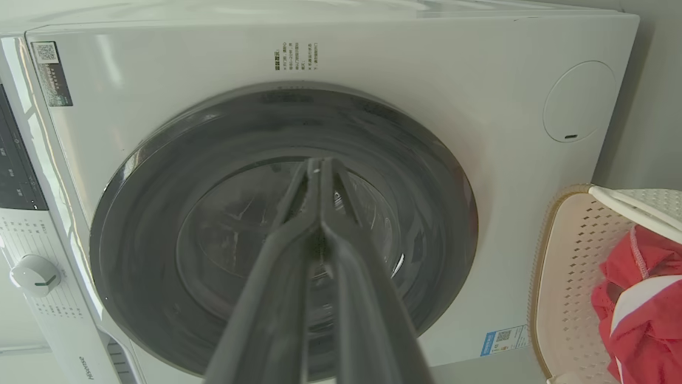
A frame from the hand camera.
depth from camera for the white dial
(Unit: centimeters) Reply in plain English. Relative to the camera, the white dial sits at a depth of 47.7 cm.
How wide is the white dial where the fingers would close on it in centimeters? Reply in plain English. The real-world width of the white dial is close to 5.6 cm.
